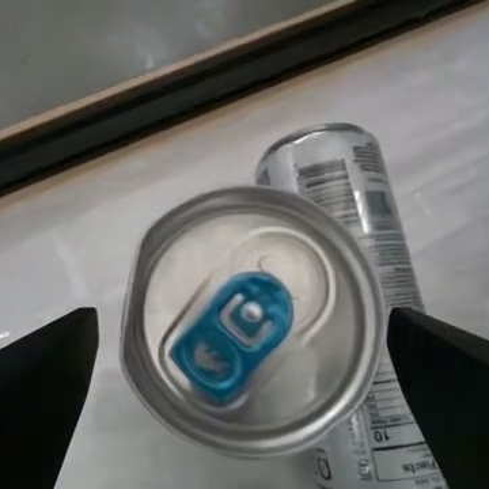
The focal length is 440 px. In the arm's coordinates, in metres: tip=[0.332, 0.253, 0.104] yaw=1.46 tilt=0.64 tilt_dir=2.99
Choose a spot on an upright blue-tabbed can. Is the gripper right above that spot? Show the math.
Upright blue-tabbed can: pixel (250, 319)
Going straight down, the gripper lands at: (238, 325)
Gap right in the picture: about -0.001 m
Gap up in the picture: about -0.002 m
Picture right, in the arm's axes = (cos(yaw), sin(yaw)) = (cos(1.46), sin(1.46)) = (0.111, 0.994)
Picture up, in the arm's axes = (-sin(yaw), cos(yaw)) = (-0.994, 0.111)
Move = gap right * picture right + gap up * picture up = -0.001 * (0.111, 0.994) + (-0.002) * (-0.994, 0.111) = (0.002, -0.001) m
Goal = tip + move = (0.332, 0.253) + (0.002, -0.001) = (0.334, 0.252) m
Distance to move = sqrt(0.002^2 + (-0.001)^2) = 0.002 m
Lined up (within 0.02 m)? 0.002 < 0.02, so yes
